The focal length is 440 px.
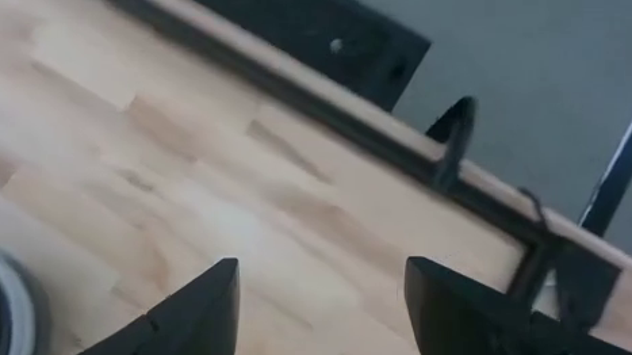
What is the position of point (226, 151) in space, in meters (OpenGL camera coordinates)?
(-0.090, 0.026, -0.437)

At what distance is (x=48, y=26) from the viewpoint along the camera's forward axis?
0.451 metres

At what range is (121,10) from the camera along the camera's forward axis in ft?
1.516

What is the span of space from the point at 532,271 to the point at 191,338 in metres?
0.422

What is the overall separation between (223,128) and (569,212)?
1.250 meters

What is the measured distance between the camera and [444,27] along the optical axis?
1.458 meters

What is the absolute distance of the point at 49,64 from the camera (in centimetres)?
44.1

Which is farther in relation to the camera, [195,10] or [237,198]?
[195,10]

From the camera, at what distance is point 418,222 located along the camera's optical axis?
0.439 metres

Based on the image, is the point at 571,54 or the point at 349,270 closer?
the point at 349,270

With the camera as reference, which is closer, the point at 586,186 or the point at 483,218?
the point at 483,218

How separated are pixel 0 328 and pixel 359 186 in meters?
0.322

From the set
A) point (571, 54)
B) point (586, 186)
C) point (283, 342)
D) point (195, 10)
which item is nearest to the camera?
point (283, 342)

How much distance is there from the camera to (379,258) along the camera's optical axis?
0.427 m

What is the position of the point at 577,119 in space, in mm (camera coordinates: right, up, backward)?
(802, 176, -1427)

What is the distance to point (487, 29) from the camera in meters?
1.472

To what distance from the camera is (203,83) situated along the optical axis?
452 millimetres

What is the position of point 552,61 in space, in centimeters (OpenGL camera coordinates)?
(74.5, 36.5, -146.6)

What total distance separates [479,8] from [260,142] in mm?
1300

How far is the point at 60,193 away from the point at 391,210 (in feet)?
1.071

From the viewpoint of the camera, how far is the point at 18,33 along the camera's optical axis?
1.463ft

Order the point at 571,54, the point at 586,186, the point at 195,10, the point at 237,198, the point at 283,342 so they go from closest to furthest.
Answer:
the point at 283,342
the point at 237,198
the point at 195,10
the point at 586,186
the point at 571,54

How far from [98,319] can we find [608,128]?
5.060 feet
